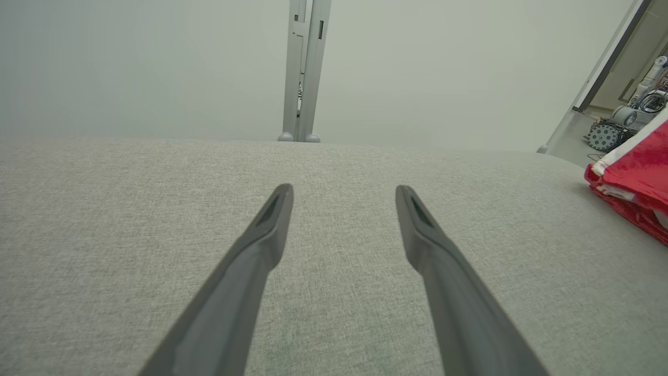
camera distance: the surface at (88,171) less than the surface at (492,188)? yes
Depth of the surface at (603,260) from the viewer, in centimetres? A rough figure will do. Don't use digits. twenty-three centimetres
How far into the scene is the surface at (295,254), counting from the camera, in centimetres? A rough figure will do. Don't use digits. eighteen centimetres
